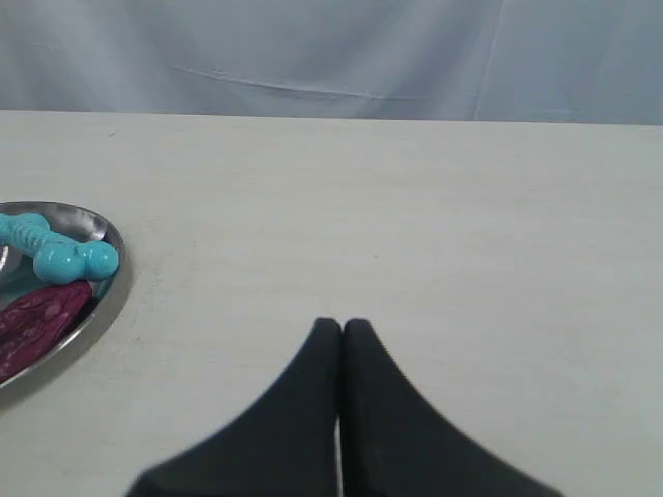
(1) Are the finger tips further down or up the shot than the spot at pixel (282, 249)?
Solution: down
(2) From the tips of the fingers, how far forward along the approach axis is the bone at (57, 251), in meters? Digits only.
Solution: 0.250
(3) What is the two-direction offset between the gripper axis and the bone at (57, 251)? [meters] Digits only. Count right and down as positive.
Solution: -0.199, 0.074
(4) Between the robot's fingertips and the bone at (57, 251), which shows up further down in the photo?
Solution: the robot's fingertips
